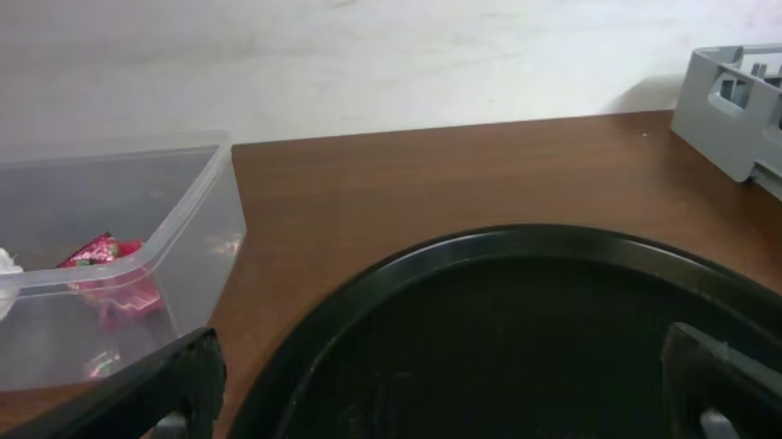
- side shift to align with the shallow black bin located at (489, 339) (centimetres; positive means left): -2.9
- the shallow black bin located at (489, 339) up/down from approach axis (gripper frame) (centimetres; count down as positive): 15.0
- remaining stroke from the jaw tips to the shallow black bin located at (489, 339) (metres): 0.156
